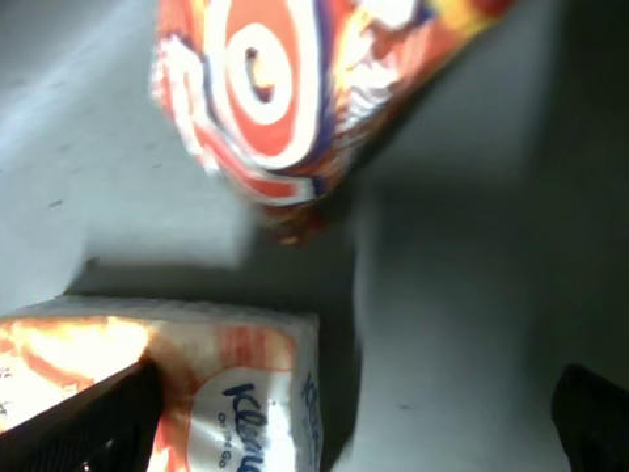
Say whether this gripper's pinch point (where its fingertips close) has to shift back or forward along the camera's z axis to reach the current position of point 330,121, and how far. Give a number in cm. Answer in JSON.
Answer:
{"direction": "back", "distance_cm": 3.8}

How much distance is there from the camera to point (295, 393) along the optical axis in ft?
0.291

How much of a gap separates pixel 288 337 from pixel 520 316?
0.055m

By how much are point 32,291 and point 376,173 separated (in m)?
0.100

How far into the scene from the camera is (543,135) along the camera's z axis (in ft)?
0.296

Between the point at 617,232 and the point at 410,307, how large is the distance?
0.165 ft

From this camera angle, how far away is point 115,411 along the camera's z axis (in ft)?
0.278

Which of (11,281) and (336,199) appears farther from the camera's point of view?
(11,281)

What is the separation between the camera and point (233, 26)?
2.30 inches

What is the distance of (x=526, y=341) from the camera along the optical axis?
9.7 cm

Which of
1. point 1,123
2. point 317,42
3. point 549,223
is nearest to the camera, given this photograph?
point 317,42

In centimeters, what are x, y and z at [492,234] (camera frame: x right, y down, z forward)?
(4.1, 0.0, 9.6)

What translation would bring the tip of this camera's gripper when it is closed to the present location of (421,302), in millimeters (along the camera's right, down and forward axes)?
(18, -18, 7)

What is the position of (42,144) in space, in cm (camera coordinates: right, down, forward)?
(-6.9, -2.3, 11.5)

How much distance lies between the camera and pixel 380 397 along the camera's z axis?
0.107m

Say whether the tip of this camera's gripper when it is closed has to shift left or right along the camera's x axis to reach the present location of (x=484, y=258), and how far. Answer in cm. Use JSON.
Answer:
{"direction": "right", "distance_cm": 3.2}

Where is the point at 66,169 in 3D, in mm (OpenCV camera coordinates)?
(-64, -17, 115)

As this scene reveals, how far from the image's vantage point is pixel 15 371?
0.326 feet

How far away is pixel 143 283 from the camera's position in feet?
0.381

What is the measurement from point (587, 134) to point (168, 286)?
10.8cm

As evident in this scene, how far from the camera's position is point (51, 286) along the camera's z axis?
0.122 metres

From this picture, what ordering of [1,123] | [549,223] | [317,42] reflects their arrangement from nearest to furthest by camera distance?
[317,42] < [549,223] < [1,123]

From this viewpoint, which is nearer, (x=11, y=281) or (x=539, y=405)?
(x=539, y=405)

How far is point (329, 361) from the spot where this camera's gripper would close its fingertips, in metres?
0.015

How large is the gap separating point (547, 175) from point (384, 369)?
60 mm

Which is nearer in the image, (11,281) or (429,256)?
(429,256)
